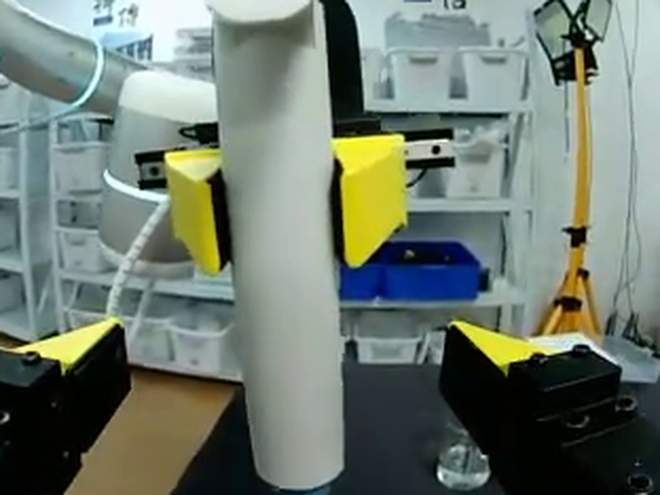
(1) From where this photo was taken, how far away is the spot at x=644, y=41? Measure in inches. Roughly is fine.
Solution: The spot at x=644, y=41 sits about 81 in away.
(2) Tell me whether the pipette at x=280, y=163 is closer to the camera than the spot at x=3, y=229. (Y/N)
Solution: Y.
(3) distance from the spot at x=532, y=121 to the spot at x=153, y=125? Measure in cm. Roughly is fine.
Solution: It comes to 182 cm.
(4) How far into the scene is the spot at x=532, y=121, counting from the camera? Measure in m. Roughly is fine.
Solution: The spot at x=532, y=121 sits about 1.76 m away.
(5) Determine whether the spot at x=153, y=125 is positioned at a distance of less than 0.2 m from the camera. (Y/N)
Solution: N.
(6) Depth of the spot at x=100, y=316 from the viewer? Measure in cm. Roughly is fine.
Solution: It's 200 cm away.
